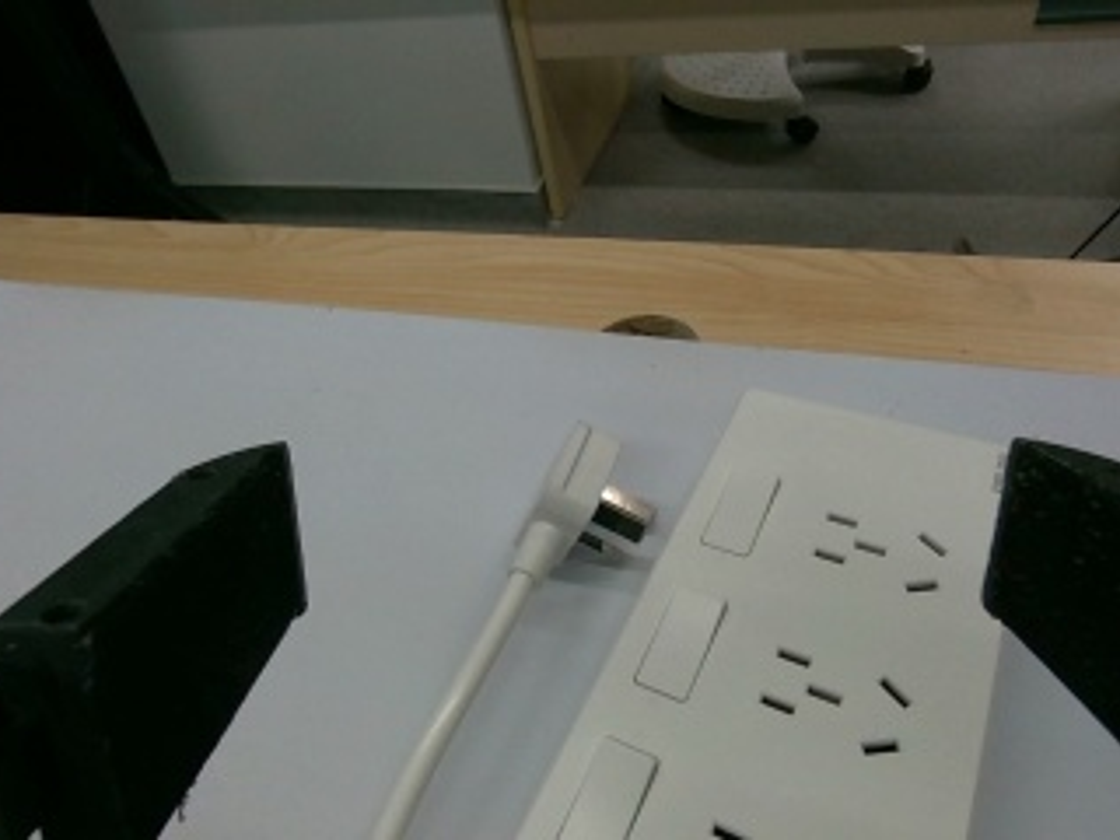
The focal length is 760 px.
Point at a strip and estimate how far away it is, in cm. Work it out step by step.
Pixel: (817, 645)
Edges: (631, 613), (997, 676)
Apparent span = √((997 - 631)² + (676 - 613)²) = 371 px
True span ≈ 8.7 cm
Depth = focal length · true span / apparent span = 760 · 8.7 / 371 = 17.8 cm
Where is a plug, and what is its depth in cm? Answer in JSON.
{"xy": [596, 491], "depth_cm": 22.2}
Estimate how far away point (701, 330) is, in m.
0.35
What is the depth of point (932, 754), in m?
0.17
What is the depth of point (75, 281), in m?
0.47
